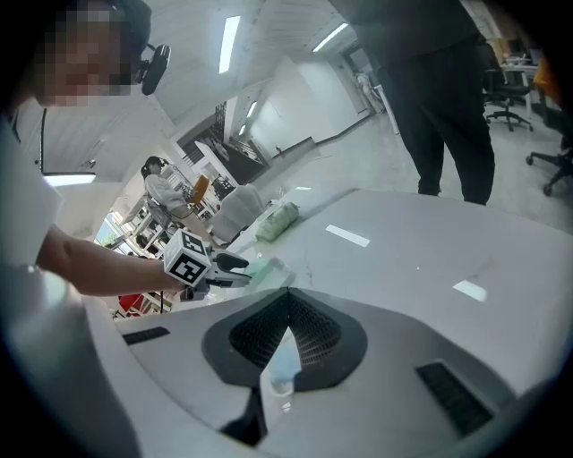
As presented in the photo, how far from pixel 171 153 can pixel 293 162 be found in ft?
10.947

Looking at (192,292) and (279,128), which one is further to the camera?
(279,128)

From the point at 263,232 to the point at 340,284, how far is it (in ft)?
0.873

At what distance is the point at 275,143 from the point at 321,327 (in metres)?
6.119

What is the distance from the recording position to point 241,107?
12.296 ft

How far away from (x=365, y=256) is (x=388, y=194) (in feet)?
0.592

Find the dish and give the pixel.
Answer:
(281,363)

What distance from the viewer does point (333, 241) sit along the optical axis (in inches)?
11.32

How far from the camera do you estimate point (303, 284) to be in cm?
24.9

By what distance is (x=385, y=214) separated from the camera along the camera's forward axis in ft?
0.831

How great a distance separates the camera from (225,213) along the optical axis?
143.7cm

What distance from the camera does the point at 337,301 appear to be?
0.268ft

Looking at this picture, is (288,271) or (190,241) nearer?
(190,241)

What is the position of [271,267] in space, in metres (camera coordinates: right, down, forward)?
(-0.044, 0.111, 0.325)

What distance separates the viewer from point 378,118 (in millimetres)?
2710

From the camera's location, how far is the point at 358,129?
2.865 meters

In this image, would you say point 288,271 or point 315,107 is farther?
point 315,107

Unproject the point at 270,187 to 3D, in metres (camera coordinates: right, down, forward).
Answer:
(-0.475, -0.919, 3.343)
